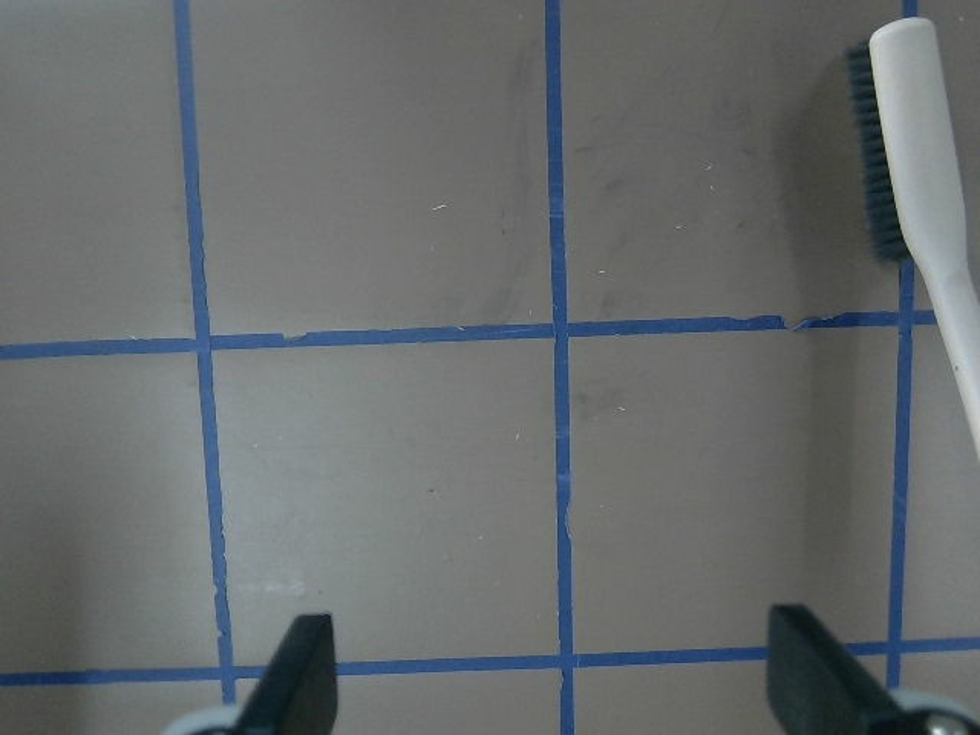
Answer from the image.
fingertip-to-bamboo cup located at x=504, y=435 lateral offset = Bamboo cup not found.
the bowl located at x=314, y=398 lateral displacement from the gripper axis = Not in view.
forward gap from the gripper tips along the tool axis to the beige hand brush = 27.9 cm.
